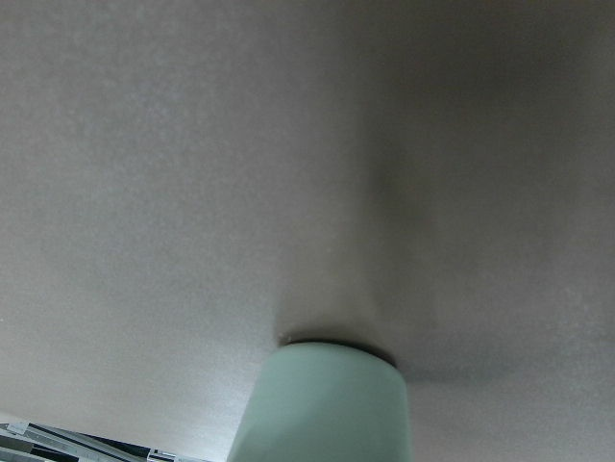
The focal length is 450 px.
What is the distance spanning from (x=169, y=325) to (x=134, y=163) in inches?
4.16

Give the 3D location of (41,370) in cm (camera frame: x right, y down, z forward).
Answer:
(-19.7, 10.1, 33.0)

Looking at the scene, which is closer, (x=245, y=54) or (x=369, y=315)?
(x=245, y=54)

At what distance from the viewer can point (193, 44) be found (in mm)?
76

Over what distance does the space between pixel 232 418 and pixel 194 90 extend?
0.985 ft

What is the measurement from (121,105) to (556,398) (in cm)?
18.1

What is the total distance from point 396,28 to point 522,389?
0.155 meters

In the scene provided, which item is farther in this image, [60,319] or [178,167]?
[60,319]

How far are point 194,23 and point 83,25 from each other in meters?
0.021

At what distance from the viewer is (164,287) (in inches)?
6.32

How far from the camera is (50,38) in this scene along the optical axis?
0.267ft

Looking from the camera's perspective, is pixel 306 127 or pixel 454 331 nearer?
pixel 306 127

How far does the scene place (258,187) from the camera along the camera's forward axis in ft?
0.339

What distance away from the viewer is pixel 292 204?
106mm

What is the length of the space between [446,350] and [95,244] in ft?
0.405

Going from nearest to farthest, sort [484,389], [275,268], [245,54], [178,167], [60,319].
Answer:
1. [245,54]
2. [178,167]
3. [275,268]
4. [484,389]
5. [60,319]

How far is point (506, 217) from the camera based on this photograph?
3.72 inches

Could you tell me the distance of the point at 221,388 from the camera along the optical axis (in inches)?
10.43

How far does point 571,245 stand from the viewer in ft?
0.322

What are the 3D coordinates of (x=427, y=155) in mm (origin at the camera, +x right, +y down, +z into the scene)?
(23, -15, 85)

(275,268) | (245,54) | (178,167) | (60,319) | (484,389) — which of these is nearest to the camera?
(245,54)

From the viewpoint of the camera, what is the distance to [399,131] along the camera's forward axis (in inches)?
3.22

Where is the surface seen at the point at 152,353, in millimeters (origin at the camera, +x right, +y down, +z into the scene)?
(-81, 63, 233)
